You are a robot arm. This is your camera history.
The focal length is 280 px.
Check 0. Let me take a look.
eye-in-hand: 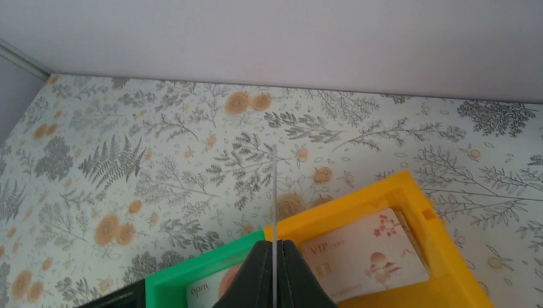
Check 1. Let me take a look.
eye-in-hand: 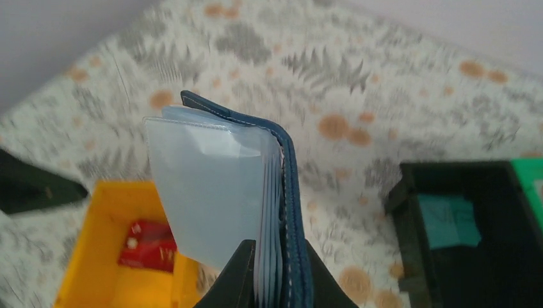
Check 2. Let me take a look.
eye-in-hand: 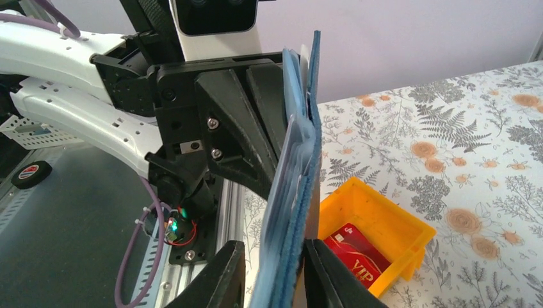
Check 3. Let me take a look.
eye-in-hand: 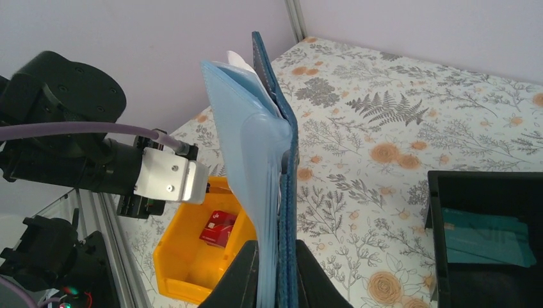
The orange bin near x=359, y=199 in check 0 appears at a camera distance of 20.4 centimetres.
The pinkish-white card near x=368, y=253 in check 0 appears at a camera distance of 23.0 centimetres.
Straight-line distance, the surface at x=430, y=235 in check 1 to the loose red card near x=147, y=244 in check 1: 34.2 centimetres.
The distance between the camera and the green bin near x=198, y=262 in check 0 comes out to 23.2 centimetres.
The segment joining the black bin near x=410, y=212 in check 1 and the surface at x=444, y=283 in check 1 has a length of 10.5 centimetres.
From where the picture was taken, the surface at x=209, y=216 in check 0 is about 34.1 centimetres away.
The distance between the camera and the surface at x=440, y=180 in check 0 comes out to 25.9 centimetres.
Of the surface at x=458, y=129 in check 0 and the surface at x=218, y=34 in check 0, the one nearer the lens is the surface at x=458, y=129 in check 0.
